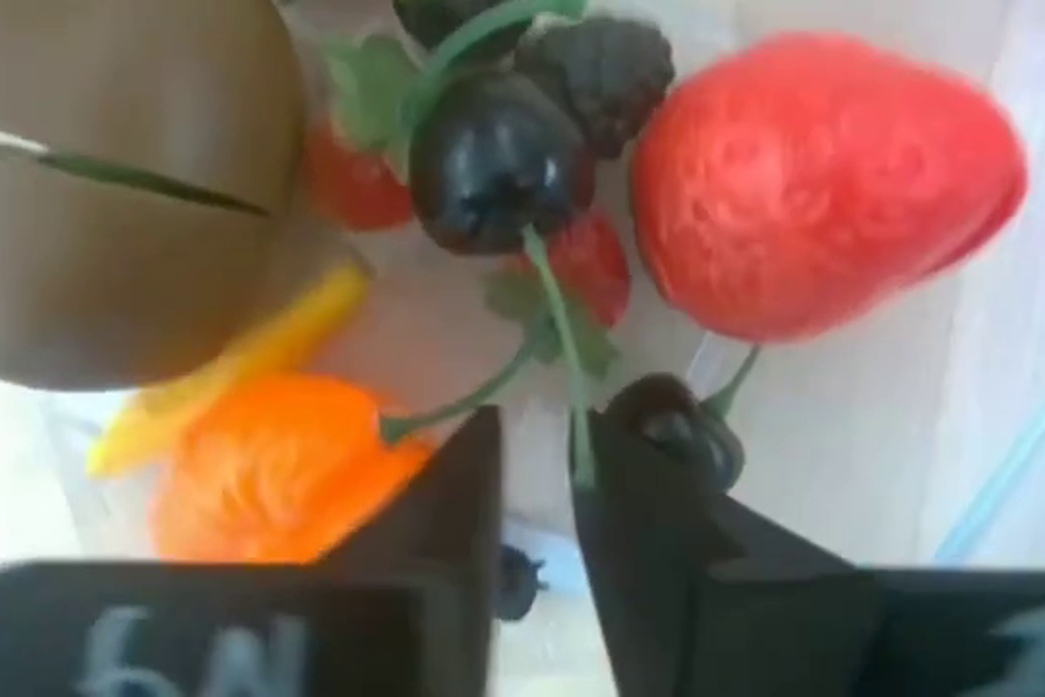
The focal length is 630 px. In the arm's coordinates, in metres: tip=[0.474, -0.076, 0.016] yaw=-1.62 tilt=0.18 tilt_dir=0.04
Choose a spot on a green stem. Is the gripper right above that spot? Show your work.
Green stem: pixel (589, 465)
Spot straight below the gripper: (518, 404)
Gap right in the picture ≈ 0.007 m
Gap up in the picture ≈ 0.004 m
Picture right, in the arm's axes = (cos(yaw), sin(yaw)) = (cos(-1.62), sin(-1.62)) = (-0.049, -0.999)
Picture up, in the arm's axes = (-sin(yaw), cos(yaw)) = (0.999, -0.049)
Move = gap right × picture right + gap up × picture up = 0.007 × (-0.049, -0.999) + 0.004 × (0.999, -0.049) = (0.004, -0.007) m
Goal = tip + move = (0.474, -0.076) + (0.004, -0.007) = (0.478, -0.083) m
Length of the move = √(0.004² + (-0.007)²) = 0.008 m
Lined up (within 0.02 m)? 0.008 < 0.02, so yes
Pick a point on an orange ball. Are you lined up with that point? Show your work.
Orange ball: pixel (287, 475)
Spot straight below the gripper: (518, 404)
Gap right in the picture ≈ -0.040 m
Gap up in the picture ≈ -0.001 m
Picture right, in the arm's axes = (cos(yaw), sin(yaw)) = (cos(-1.62), sin(-1.62)) = (-0.049, -0.999)
Picture up, in the arm's axes = (-sin(yaw), cos(yaw)) = (0.999, -0.049)
Move = gap right × picture right + gap up × picture up = -0.040 × (-0.049, -0.999) + (-0.001) × (0.999, -0.049) = (0.001, 0.040) m
Goal = tip + move = (0.474, -0.076) + (0.001, 0.040) = (0.475, -0.036) m
Length of the move = √(0.001² + 0.040²) = 0.040 m
Lined up (within 0.02 m)? 0.040 ≥ 0.02, so no
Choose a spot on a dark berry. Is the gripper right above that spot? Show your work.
Dark berry: pixel (597, 60)
Spot straight below the gripper: (518, 404)
Gap right in the picture ≈ 0.010 m
Gap up in the picture ≈ 0.066 m
Picture right, in the arm's axes = (cos(yaw), sin(yaw)) = (cos(-1.62), sin(-1.62)) = (-0.049, -0.999)
Picture up, in the arm's axes = (-sin(yaw), cos(yaw)) = (0.999, -0.049)
Move = gap right × picture right + gap up × picture up = 0.010 × (-0.049, -0.999) + 0.066 × (0.999, -0.049) = (0.065, -0.013) m
Goal = tip + move = (0.474, -0.076) + (0.065, -0.013) = (0.539, -0.089) m
Length of the move = √(0.065² + (-0.013)²) = 0.066 m
Lined up (within 0.02 m)? 0.066 ≥ 0.02, so no
